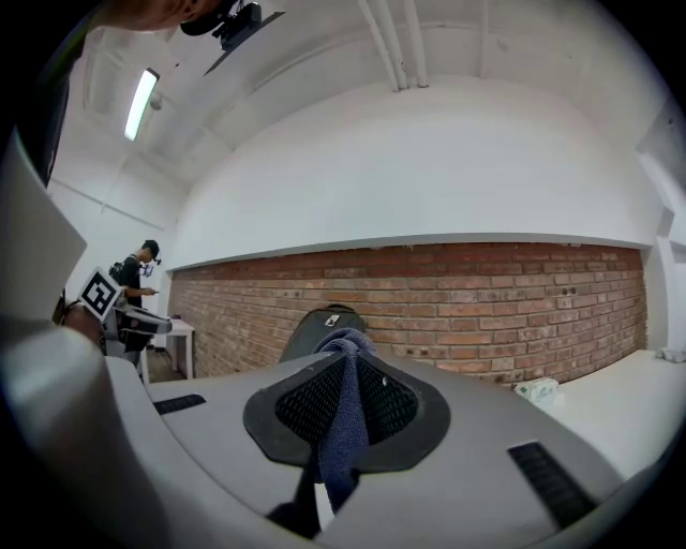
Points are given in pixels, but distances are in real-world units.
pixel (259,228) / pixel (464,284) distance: 113.0cm
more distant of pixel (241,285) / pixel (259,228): pixel (241,285)
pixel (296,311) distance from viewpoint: 85.6cm
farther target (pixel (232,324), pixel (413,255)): pixel (232,324)
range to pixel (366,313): 71.8cm
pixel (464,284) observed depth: 59.1cm
